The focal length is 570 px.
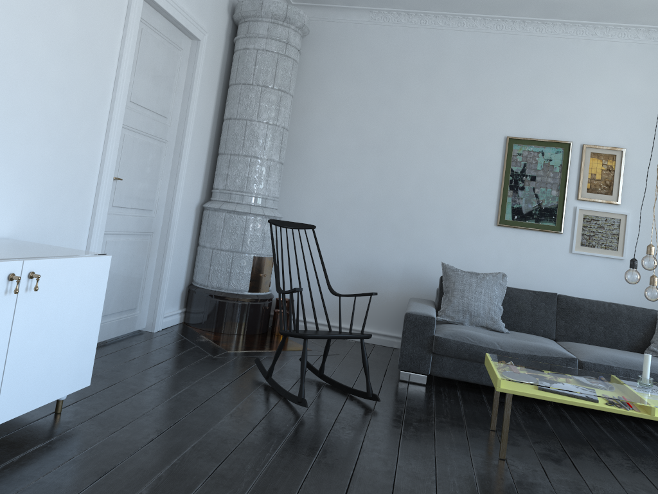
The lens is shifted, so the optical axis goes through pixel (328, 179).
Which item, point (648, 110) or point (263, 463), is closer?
point (263, 463)

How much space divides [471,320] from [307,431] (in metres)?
1.99

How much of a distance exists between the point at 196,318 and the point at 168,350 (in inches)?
33.0

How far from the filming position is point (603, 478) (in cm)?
271

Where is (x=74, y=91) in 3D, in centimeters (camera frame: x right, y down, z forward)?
(-142, -49, 316)

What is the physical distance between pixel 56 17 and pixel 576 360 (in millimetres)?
3779

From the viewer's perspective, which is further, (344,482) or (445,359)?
(445,359)

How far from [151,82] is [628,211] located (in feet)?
13.4

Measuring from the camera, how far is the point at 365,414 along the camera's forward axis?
3168mm

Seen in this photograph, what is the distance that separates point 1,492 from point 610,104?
16.6ft

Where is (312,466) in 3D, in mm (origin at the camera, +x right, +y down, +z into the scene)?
(-70, 1216, 2404)

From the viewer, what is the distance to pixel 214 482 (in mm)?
2142

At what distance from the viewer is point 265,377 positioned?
3.52 meters

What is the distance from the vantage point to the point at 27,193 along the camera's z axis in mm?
2899

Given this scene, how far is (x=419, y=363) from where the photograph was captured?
396cm

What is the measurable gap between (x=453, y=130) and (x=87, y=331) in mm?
3657

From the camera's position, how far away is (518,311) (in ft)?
15.0

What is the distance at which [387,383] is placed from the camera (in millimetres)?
3889

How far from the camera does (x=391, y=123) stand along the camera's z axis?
210 inches

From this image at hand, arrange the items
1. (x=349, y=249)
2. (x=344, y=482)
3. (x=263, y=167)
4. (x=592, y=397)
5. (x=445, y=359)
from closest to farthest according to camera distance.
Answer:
(x=344, y=482), (x=592, y=397), (x=445, y=359), (x=263, y=167), (x=349, y=249)

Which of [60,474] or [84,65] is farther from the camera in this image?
[84,65]

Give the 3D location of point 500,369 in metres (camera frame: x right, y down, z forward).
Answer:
(2.93, 3.25, 9.68)

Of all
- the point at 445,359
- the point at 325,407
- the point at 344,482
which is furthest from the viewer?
the point at 445,359
